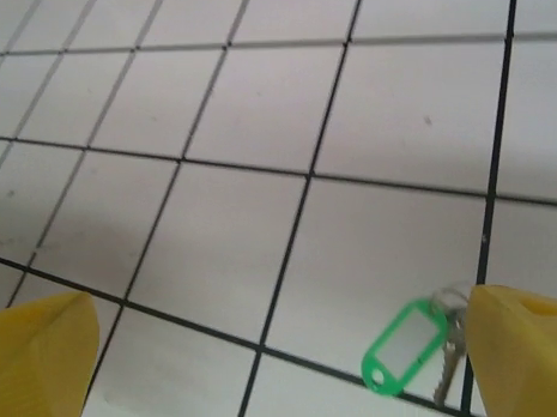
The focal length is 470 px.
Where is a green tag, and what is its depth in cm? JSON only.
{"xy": [417, 332], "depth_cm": 21.8}
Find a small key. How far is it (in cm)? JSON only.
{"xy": [454, 350], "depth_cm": 20.9}
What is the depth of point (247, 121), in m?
0.325
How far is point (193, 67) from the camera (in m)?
0.376
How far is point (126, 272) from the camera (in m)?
0.305
